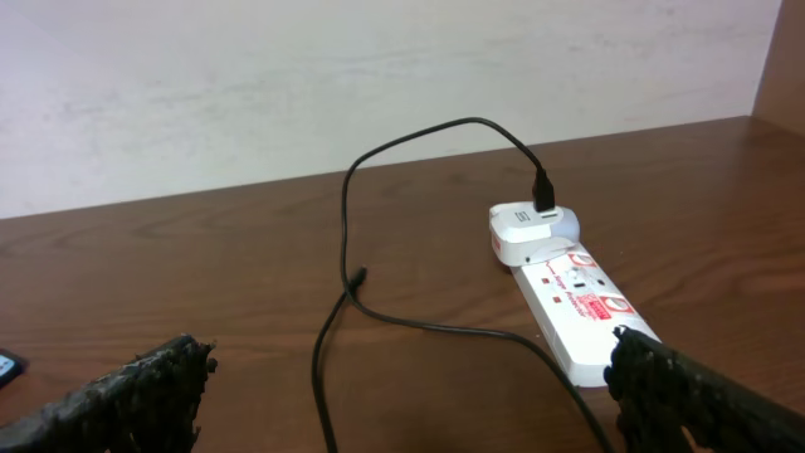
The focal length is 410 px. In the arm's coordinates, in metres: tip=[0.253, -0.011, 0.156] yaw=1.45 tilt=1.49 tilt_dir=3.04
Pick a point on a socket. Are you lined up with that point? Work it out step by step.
Socket: pixel (572, 296)
Spot straight below the gripper: below the image
Offset right in the image ≈ 0.105 m
Offset up in the image ≈ 0.165 m
Image right, in the arm's axes = (cos(yaw), sin(yaw)) = (cos(1.45), sin(1.45)) = (0.121, 0.993)
Image up, in the arm's axes = (-sin(yaw), cos(yaw)) = (-0.993, 0.121)
Move = offset right × image right + offset up × image up = 0.105 × (0.121, 0.993) + 0.165 × (-0.993, 0.121) = (-0.151, 0.124) m
New position = tip + move = (0.253, -0.011) + (-0.151, 0.124) = (0.102, 0.113) m
Length of the move = √((-0.151)² + 0.124²) = 0.195 m
Lined up (within 0.02 m)? 0.195 ≥ 0.02, so no
